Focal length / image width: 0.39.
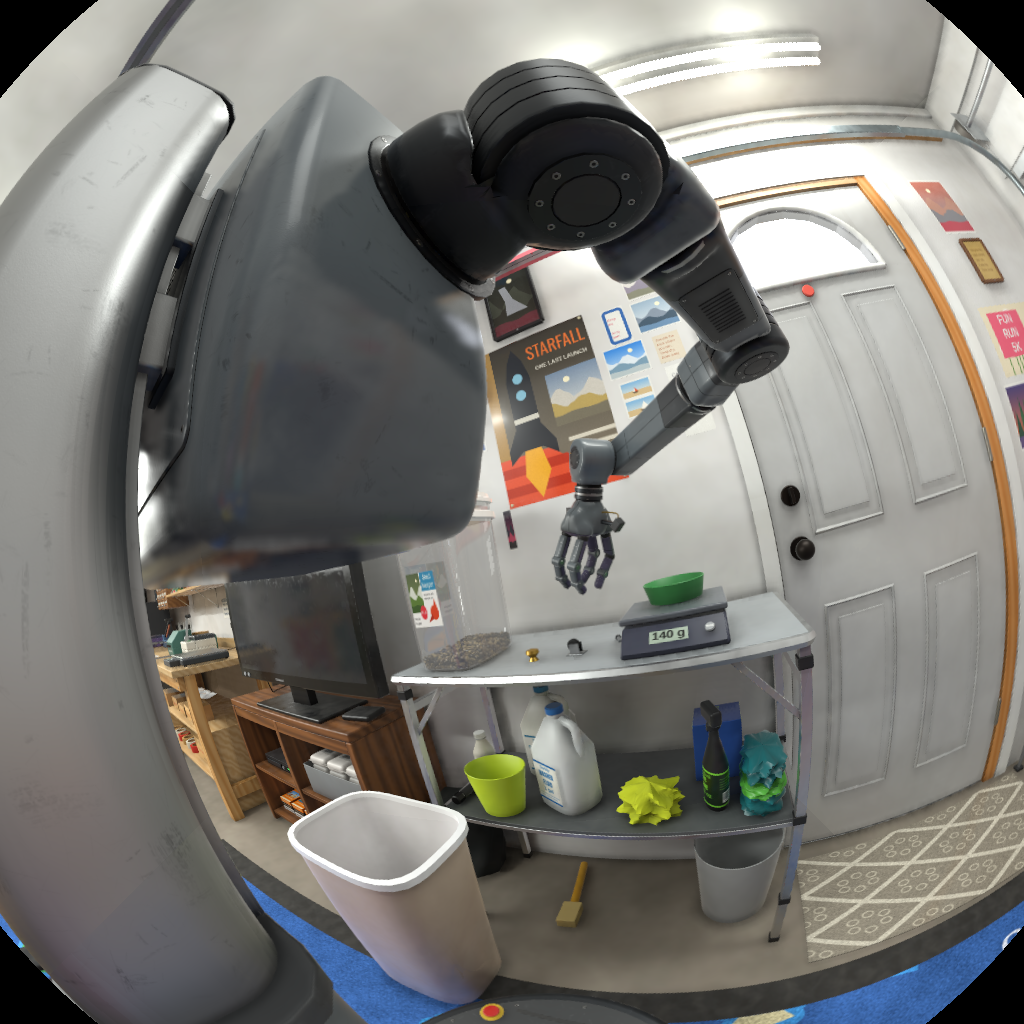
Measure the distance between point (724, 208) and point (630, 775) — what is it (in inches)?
68.30

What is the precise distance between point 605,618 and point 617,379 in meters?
0.686

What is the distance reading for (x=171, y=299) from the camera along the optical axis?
0.401 feet

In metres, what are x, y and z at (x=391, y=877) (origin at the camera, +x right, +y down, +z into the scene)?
(-0.353, 1.070, 0.773)

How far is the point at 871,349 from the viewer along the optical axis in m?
0.719

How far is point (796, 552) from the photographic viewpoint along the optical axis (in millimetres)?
803

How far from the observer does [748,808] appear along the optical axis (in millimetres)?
550

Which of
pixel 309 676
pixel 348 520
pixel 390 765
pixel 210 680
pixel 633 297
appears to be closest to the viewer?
pixel 348 520

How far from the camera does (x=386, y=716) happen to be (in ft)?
3.928

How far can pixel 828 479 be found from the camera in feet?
2.629

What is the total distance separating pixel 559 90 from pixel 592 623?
1.137 meters

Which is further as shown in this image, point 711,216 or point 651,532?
point 651,532

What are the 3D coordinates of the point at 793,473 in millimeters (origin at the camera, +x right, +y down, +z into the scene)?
(734, -100, 851)

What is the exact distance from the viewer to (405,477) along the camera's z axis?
174 millimetres

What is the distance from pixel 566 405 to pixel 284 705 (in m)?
1.580

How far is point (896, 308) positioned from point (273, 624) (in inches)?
96.60

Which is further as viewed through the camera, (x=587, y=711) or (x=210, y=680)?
(x=210, y=680)

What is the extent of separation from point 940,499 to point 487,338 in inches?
59.93

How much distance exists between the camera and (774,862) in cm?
55.8

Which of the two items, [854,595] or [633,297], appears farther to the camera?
[633,297]

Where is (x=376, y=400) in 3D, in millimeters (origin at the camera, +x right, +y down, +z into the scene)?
(-54, -45, 148)

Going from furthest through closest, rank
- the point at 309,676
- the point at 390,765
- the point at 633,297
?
the point at 309,676 > the point at 390,765 > the point at 633,297

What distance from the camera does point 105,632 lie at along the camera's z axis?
0.064m
